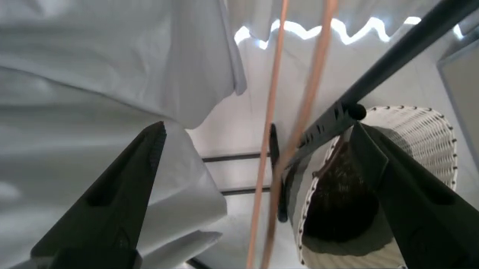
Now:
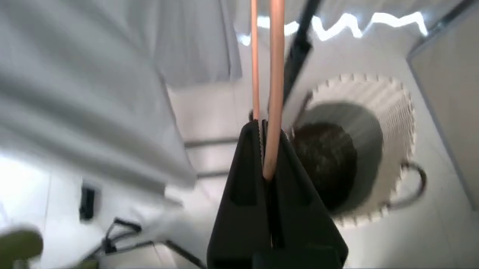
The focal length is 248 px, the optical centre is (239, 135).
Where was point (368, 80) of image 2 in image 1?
[404, 108]
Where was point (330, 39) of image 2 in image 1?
[355, 42]
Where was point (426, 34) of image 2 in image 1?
[461, 38]
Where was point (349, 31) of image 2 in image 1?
[376, 34]
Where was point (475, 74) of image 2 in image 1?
out of view
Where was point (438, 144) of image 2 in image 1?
[469, 161]
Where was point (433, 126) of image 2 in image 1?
[464, 141]
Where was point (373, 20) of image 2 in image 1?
[403, 25]
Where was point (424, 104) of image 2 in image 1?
[455, 117]
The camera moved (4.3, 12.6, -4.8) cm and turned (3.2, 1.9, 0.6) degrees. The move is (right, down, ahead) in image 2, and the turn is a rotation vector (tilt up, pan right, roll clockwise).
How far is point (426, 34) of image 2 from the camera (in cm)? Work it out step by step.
In image 1: (461, 38)
Lens distortion: small
Corrected for the turn = (461, 38) rotated by (-3.2, -1.9, -0.6) degrees = (442, 54)
Disparity in y = 54 - 34 = 20 px
Pixels from centre = 54 - 135 = -81 px
Depth = (focal length * move down - pixels from centre * move ahead) / disparity = (248 * 12.6 - (-81) * (-4.8)) / 20 = (3124.8 - 388.8) / 20 = 2736 / 20 = 136.8 cm
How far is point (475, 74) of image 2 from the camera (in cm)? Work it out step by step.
In image 1: out of view, so can't triangulate
Estimated depth ≈ 101.7 cm
